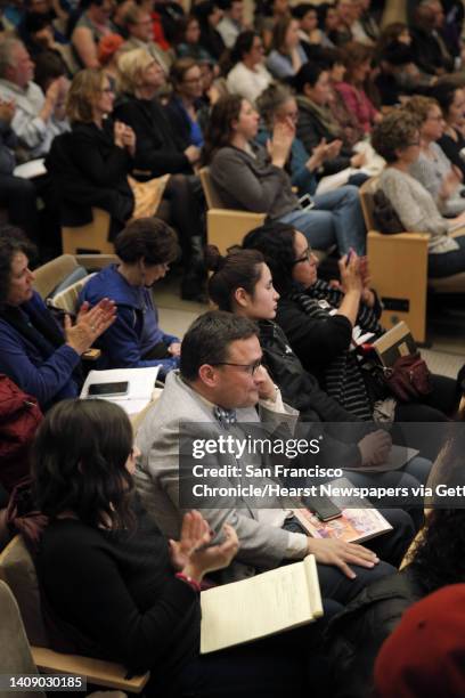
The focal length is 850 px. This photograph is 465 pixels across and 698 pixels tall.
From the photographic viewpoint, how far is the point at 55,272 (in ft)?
11.3

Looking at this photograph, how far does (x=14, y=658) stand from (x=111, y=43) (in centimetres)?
578

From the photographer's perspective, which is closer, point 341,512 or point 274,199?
point 341,512

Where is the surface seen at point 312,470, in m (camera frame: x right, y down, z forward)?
(0.25, 0.38, 2.66)

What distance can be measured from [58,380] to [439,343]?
2.40 meters

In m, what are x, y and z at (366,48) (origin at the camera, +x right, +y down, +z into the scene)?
(1.09, -2.44, 6.95)

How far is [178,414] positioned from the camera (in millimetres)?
2107

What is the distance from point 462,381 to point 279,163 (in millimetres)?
2085

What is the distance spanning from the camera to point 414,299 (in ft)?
14.5

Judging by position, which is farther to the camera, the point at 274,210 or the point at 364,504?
the point at 274,210

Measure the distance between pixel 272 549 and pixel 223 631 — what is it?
298mm

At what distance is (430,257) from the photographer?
4355 mm

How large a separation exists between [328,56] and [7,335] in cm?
517

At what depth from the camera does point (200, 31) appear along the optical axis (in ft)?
27.8

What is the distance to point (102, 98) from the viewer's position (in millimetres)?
4770

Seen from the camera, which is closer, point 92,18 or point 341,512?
point 341,512

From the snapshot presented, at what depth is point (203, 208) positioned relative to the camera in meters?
5.12

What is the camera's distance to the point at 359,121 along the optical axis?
673cm

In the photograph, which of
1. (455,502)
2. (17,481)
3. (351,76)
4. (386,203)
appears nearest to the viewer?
(455,502)

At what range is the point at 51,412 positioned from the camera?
68.9 inches

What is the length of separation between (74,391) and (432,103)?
9.72 feet

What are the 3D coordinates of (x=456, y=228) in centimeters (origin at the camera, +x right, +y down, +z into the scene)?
(118, -64, 452)

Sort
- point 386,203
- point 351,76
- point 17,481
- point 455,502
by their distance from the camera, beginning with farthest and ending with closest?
point 351,76
point 386,203
point 17,481
point 455,502
